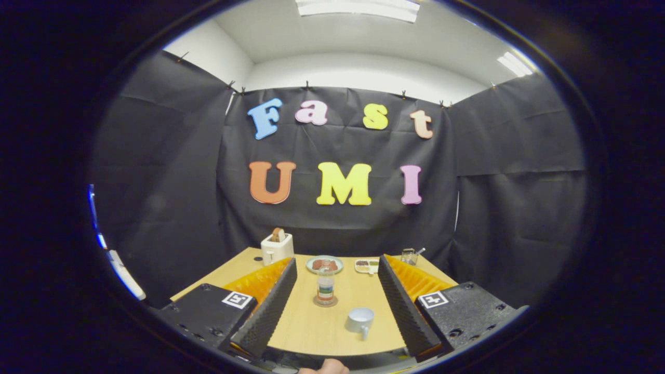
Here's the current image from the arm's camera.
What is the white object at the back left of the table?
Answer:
It is a white toaster with bread in it.
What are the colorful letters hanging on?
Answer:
A black curtain
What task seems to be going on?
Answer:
Handling items on a table
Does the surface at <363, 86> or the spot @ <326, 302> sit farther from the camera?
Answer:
surface at <363, 86>
